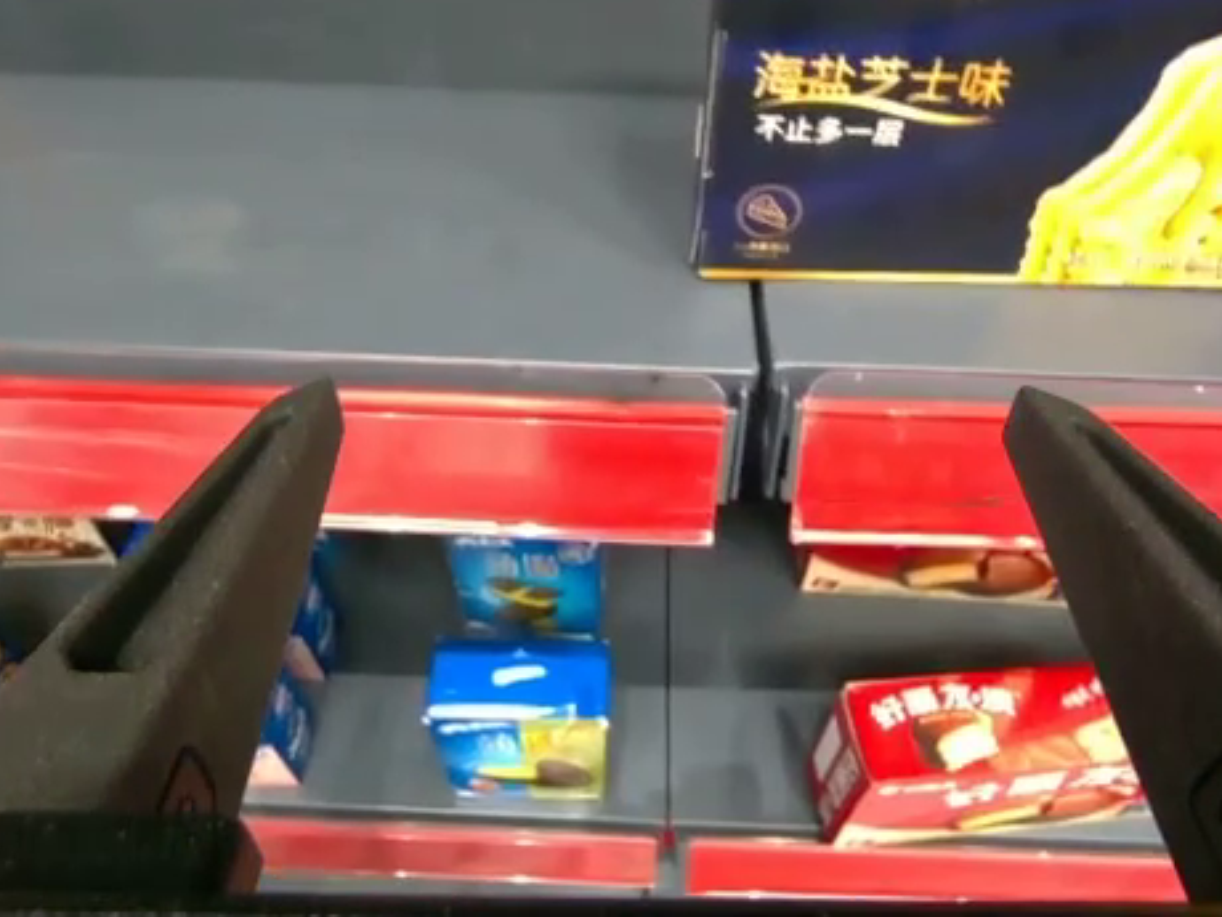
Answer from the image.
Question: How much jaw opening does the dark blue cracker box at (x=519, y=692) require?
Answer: I'd estimate 0.095m.

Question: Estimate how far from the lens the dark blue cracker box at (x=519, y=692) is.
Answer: About 0.458m.

